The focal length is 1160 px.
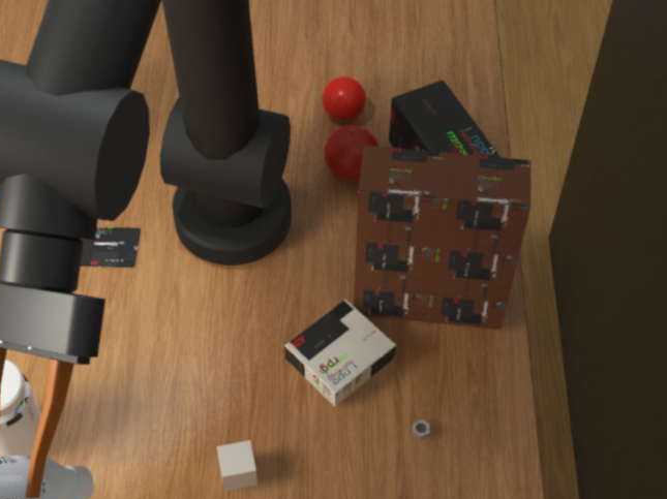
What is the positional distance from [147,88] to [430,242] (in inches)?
19.00

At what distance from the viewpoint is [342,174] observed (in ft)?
4.276

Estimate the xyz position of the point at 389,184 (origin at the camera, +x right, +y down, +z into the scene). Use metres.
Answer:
(0.051, -0.059, 1.063)

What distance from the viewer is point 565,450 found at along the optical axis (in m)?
2.145

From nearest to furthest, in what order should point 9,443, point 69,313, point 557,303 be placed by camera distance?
point 69,313 → point 9,443 → point 557,303

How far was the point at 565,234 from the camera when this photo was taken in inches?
88.86

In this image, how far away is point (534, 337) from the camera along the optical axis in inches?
90.08

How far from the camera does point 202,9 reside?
979 mm

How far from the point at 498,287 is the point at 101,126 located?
0.491m

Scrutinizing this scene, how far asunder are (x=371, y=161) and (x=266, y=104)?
355 millimetres

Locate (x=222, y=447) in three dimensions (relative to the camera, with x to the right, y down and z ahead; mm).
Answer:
(-105, 188, 1098)

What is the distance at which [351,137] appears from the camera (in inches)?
50.94

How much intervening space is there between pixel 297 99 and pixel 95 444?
0.499 metres

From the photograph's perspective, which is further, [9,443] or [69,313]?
[9,443]

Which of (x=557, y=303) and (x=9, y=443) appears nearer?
(x=9, y=443)

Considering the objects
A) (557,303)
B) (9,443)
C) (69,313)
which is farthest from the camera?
(557,303)

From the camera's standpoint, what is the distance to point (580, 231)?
2117mm

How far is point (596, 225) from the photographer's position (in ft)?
6.541

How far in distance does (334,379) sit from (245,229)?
7.98 inches

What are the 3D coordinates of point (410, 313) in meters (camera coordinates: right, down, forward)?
(0.079, 0.067, 1.210)

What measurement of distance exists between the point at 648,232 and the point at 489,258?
62.2cm

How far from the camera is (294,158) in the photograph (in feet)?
4.434
